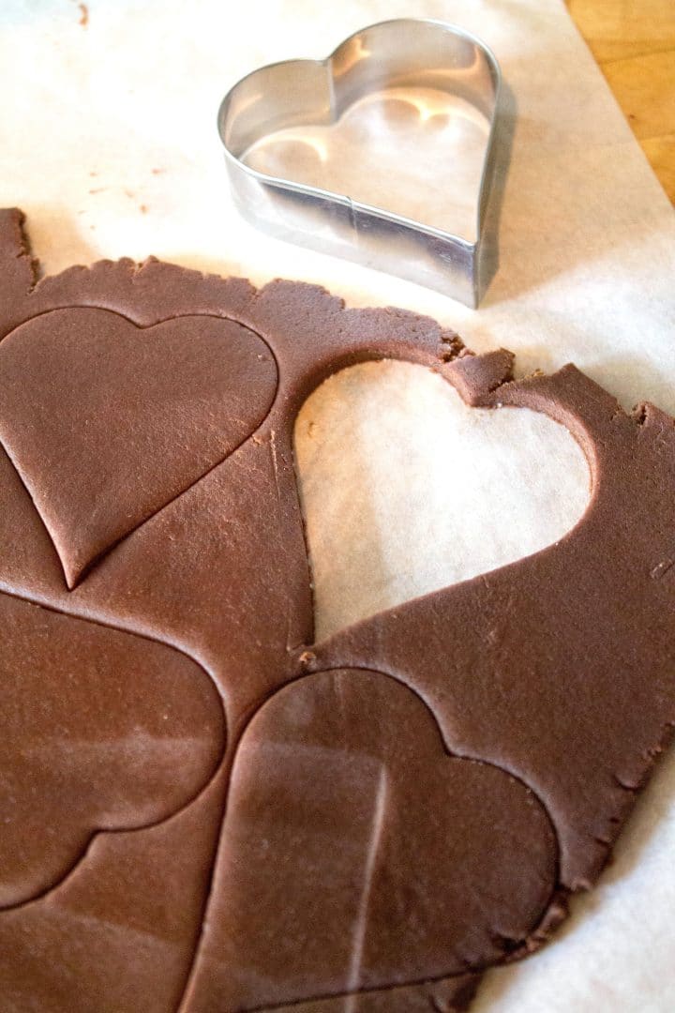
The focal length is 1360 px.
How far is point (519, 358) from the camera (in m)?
0.312
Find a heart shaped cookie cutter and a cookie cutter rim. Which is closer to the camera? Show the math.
Heart shaped cookie cutter: at (336, 96), depth ≈ 35.0 cm
Cookie cutter rim: at (359, 213), depth ≈ 31.5 cm
Comparison: 31.5 < 35.0
Answer: cookie cutter rim
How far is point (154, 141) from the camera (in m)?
0.356
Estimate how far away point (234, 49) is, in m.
0.369
